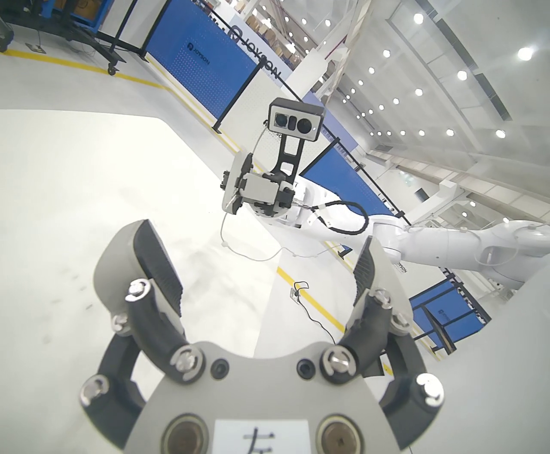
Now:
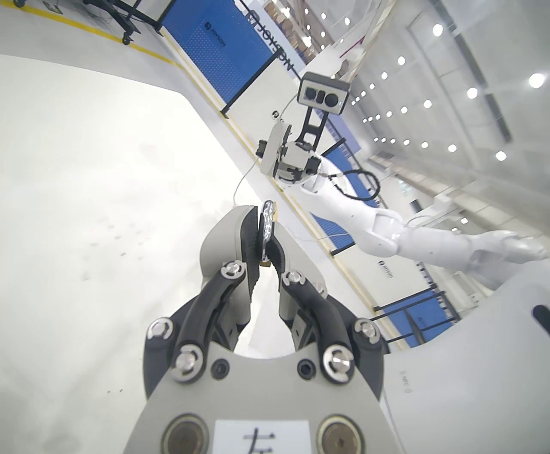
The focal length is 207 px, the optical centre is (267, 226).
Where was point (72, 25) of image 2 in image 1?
[56, 62]
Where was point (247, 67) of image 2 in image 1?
[233, 81]
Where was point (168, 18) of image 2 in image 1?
[151, 44]
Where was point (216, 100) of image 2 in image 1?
[206, 117]
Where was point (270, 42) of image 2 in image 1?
[254, 54]
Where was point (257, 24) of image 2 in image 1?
[239, 39]
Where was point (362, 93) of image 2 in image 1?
[352, 91]
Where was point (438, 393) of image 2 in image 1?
[460, 419]
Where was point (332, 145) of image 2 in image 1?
[325, 147]
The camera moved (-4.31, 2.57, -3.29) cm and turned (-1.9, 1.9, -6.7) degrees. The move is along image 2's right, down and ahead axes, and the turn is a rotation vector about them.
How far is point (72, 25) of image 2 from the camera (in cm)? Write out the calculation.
Match in image 1: (56, 62)
Lens distortion: too large to triangulate
Depth by eye ~ 138.5 cm
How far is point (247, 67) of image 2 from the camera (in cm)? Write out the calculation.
Match in image 1: (233, 81)
Lens distortion: too large to triangulate
Depth by eye ~ 265.0 cm
